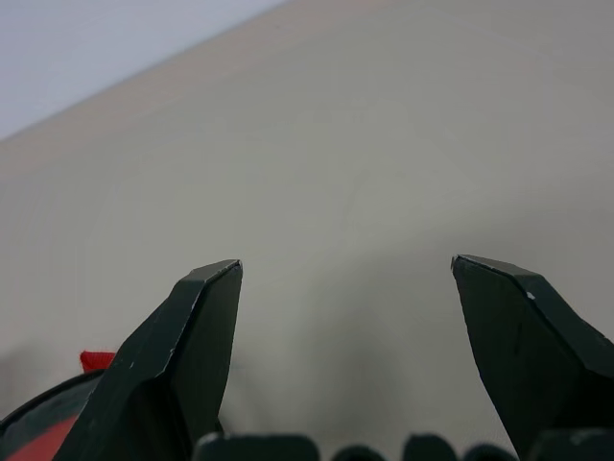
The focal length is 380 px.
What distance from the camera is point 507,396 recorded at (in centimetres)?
7.5

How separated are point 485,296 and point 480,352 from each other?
14mm

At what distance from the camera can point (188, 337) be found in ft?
0.210

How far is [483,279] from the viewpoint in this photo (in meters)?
0.086

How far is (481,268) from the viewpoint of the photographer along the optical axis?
0.087m

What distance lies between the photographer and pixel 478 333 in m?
0.088

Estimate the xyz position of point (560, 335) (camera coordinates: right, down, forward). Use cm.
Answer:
(4.3, 1.8, 6.3)

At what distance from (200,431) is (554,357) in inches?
2.47

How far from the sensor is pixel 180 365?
6.1 centimetres

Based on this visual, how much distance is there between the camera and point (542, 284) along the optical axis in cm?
7.4

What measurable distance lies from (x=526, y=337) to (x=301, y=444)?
47 mm

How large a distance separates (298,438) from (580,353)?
4.7cm

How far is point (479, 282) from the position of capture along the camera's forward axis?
0.288 ft

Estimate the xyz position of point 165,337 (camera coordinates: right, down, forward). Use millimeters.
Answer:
(-23, 18, 63)

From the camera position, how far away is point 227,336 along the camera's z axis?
0.087m

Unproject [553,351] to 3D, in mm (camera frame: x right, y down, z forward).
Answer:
(43, 20, 63)
